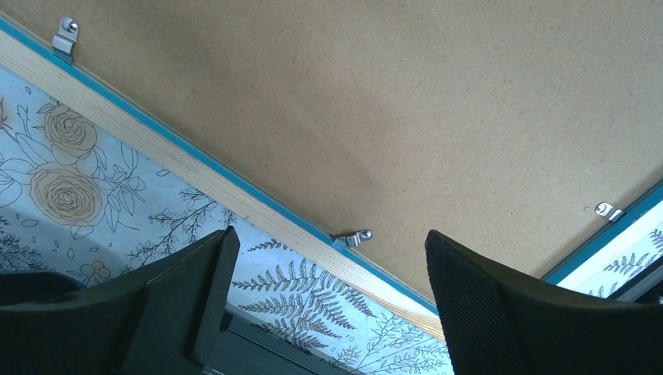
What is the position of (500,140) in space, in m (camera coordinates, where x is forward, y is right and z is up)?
(0.180, 0.090, 0.027)

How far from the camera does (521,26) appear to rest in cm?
15.7

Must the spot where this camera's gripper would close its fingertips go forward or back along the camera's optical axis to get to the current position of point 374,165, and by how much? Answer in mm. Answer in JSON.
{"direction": "forward", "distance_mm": 33}

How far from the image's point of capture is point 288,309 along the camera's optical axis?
9.15 inches

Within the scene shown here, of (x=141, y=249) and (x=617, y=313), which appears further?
(x=141, y=249)

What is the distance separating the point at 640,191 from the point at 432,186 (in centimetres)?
12.6

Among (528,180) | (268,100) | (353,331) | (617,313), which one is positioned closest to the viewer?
(617,313)

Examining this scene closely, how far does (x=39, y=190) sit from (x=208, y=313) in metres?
0.150

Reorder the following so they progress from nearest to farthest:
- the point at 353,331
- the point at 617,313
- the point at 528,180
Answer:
the point at 617,313, the point at 528,180, the point at 353,331

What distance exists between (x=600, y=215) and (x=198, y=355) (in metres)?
0.230

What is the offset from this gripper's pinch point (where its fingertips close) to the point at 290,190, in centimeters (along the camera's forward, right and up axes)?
(3.7, -2.1, 1.9)

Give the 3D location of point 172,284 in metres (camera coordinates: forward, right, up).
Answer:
(0.091, -0.044, -0.026)

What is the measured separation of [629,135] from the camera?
0.182 metres

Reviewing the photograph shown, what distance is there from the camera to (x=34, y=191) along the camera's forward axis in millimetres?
190

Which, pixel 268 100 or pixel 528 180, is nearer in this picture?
pixel 268 100

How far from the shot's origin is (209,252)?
0.386 feet

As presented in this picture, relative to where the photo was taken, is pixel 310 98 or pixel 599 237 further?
pixel 599 237

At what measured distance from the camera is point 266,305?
0.230 meters

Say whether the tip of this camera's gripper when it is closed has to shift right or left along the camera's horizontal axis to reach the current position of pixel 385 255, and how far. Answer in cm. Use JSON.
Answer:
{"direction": "right", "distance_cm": 3.4}

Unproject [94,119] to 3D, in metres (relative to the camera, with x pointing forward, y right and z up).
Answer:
(0.156, -0.112, 0.034)

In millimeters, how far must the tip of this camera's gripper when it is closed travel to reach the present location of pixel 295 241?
44

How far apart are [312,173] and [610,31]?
0.161 m

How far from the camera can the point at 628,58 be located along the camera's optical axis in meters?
0.166

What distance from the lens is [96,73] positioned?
0.157 metres

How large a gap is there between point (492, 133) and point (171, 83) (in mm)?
165

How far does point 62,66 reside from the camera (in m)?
0.151

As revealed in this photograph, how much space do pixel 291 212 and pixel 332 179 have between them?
31 millimetres
